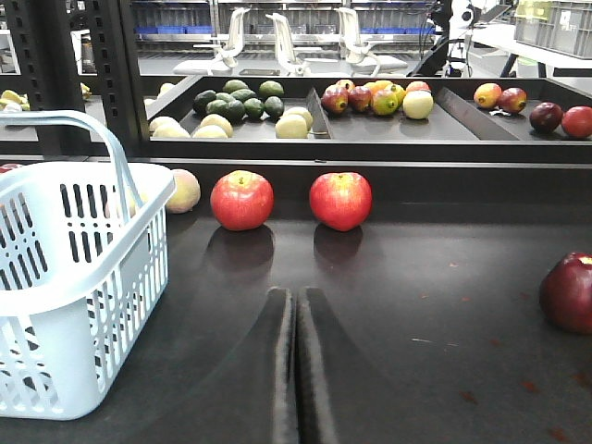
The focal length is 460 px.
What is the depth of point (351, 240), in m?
0.705
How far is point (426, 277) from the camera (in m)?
0.612
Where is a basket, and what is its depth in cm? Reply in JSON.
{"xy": [73, 295], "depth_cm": 33.3}
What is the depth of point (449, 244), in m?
0.693
